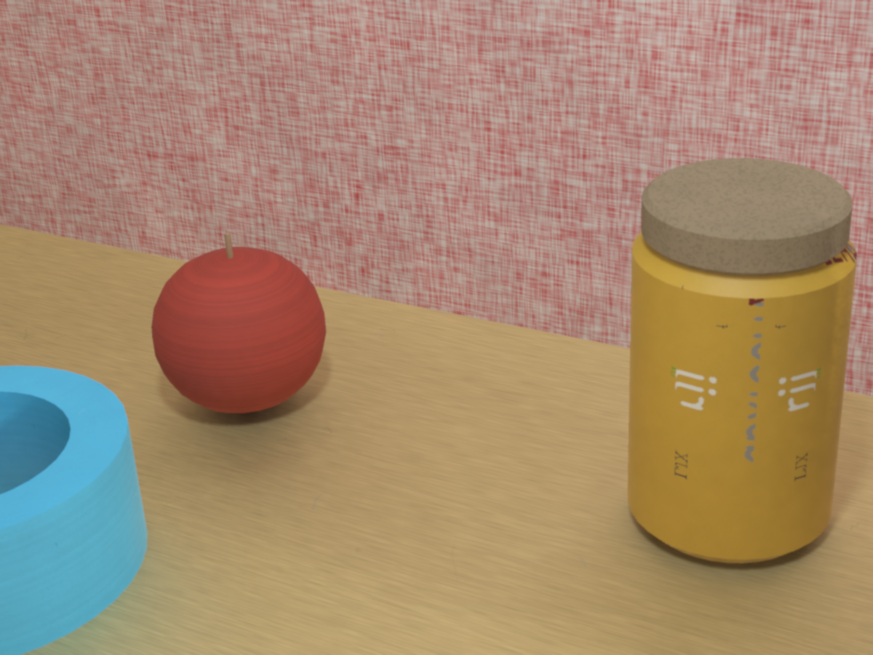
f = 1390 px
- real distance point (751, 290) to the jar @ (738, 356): 2.2 cm
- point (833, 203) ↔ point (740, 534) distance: 11.3 cm
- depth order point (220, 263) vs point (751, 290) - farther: point (220, 263)
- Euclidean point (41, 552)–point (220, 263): 15.6 cm
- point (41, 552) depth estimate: 44.0 cm
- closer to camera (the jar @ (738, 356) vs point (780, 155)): the jar @ (738, 356)
